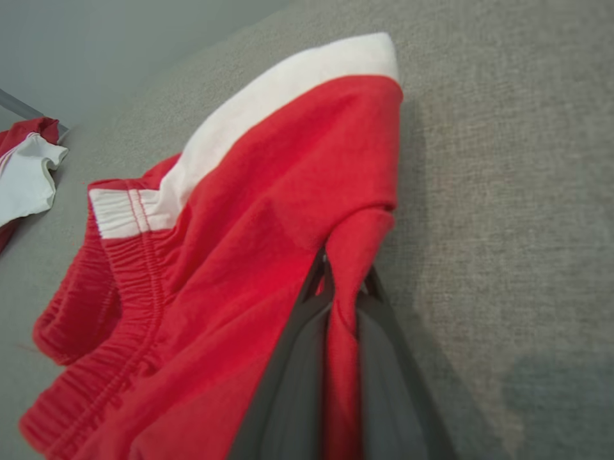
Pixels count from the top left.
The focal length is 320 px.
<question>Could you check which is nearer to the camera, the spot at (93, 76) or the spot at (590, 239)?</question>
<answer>spot at (590, 239)</answer>
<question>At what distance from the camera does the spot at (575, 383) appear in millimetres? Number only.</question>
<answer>71</answer>
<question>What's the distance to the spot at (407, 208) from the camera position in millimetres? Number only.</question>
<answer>110</answer>
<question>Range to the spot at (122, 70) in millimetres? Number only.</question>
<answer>636</answer>
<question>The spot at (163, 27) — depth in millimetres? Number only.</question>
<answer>542</answer>
